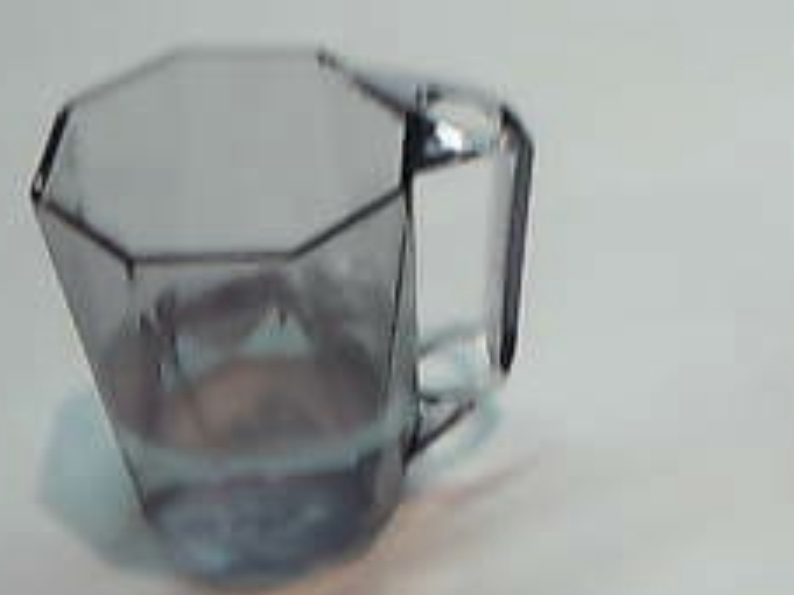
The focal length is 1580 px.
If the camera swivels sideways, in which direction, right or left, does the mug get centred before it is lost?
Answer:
left
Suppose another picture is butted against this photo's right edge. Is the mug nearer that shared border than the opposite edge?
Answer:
no
